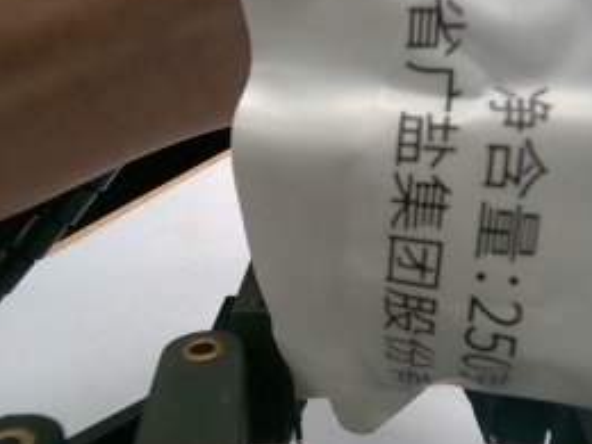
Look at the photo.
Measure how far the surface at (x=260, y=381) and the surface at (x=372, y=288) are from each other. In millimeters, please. 26
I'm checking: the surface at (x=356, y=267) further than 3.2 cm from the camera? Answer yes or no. yes
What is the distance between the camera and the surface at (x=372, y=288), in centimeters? 6.4
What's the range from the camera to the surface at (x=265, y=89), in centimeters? 6.3
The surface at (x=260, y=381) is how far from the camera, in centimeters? 7.8
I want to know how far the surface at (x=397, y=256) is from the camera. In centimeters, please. 6.1
